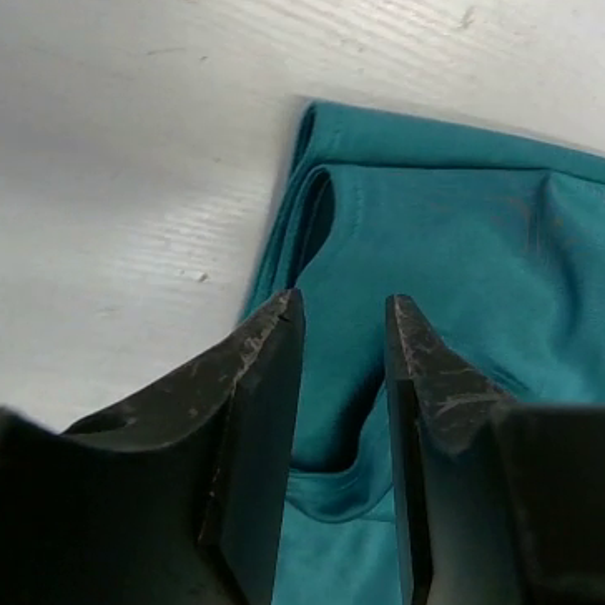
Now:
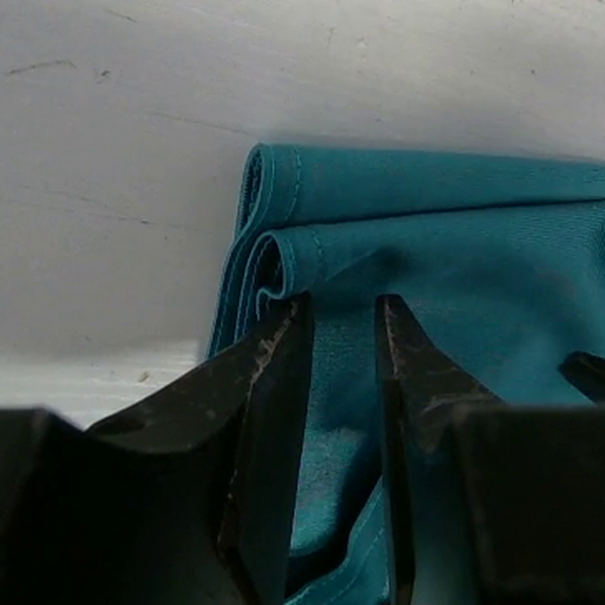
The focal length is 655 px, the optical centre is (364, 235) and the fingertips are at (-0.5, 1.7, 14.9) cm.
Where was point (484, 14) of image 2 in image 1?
[440, 36]
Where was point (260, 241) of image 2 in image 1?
[312, 172]
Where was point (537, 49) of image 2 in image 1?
[476, 61]
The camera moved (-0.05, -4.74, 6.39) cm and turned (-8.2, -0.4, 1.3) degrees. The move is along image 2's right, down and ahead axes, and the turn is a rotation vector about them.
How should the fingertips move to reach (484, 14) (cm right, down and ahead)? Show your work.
Same point in image 1: (440, 36)
Lens distortion: small
With the camera's turn undone = (440, 36) rotated by (8.2, 0.4, -1.3) degrees = (443, -74)
Parallax in y = -74 - 14 = -88 px
Pixels from centre = -74 - 235 = -309 px
Depth = (focal length * move down - pixels from centre * move ahead) / parallax = (655 * (-4.74) - (-309) * 6.39) / (-88) = (-3104.7 - (-1974.51)) / (-88) = -1130.19 / (-88) = 12.8 cm
Right of the camera = (x - centre x) * depth / focal length = (484 - 364) * 12.8 / 655 = 2.3 cm
Down from the camera = (y - centre y) * depth / focal length = (14 - 235) * 12.8 / 655 = -4.3 cm
From the fingertips = (right, down, depth) - fingertips = (2.3, -4.3, 12.8) - (-0.5, 1.7, 14.9) = (2.8, -6.0, -2.1) cm
Between the fingers? no
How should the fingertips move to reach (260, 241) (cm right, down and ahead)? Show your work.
Same point in image 1: (312, 172)
Lens distortion: small
With the camera's turn undone = (312, 172) rotated by (8.2, 0.4, -1.3) degrees = (313, 77)
Parallax in y = 77 - 241 = -164 px
Pixels from centre = 77 - 235 = -158 px
Depth = (focal length * move down - pixels from centre * move ahead) / parallax = (655 * (-4.74) - (-158) * 6.39) / (-164) = (-3104.7 - (-1009.62)) / (-164) = -2095.08 / (-164) = 12.8 cm
Right of the camera = (x - centre x) * depth / focal length = (260 - 364) * 12.8 / 655 = -2.0 cm
Down from the camera = (y - centre y) * depth / focal length = (241 - 235) * 12.8 / 655 = 0.1 cm
From the fingertips = (right, down, depth) - fingertips = (-2.0, 0.1, 12.8) - (-0.5, 1.7, 14.9) = (-1.5, -1.6, -2.1) cm
Between the fingers? no
